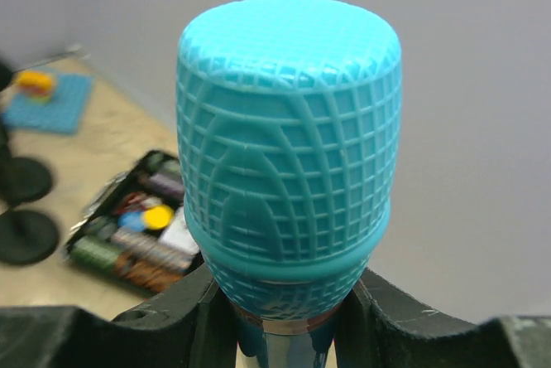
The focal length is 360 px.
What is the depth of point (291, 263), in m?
0.069
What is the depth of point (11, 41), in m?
0.814
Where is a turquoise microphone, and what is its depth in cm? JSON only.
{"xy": [289, 74], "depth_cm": 5.1}
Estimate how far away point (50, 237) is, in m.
0.594
